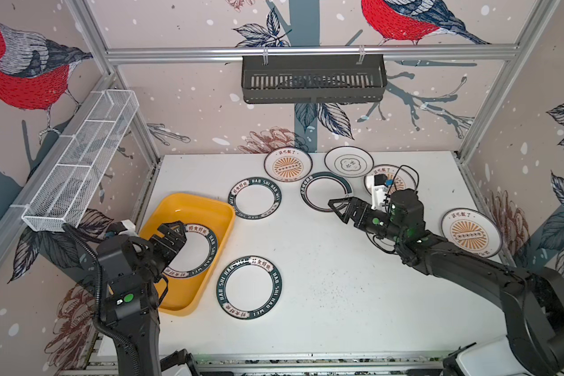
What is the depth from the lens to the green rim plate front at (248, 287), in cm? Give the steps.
True size ≈ 18.0 cm
Edge pixels: (248, 254), (248, 320)
Size in pixels = 320 - 254 = 66 px
Focal length ≈ 320 px
Distance = focal length · true size / size in pixels = 320 · 18.0 / 66 = 87.3 cm
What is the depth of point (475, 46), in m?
0.945
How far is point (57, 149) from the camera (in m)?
0.744
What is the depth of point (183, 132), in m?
1.194
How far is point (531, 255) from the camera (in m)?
0.922
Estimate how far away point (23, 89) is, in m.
0.693
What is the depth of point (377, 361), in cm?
80.5
